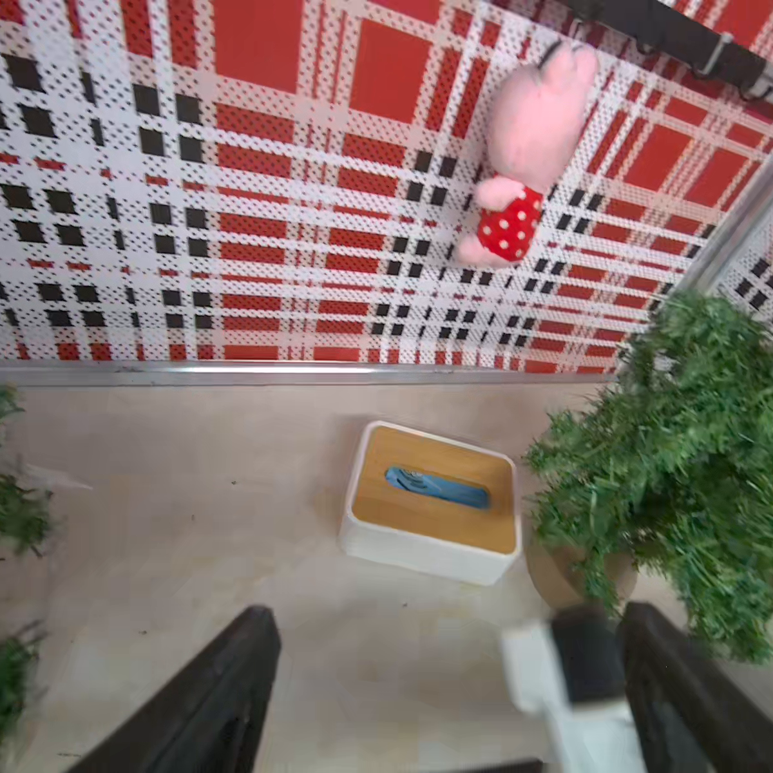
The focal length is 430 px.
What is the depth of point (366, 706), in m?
0.358
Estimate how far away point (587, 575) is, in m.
0.400
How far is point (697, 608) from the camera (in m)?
0.328
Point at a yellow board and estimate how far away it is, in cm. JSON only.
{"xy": [407, 511], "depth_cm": 42.5}
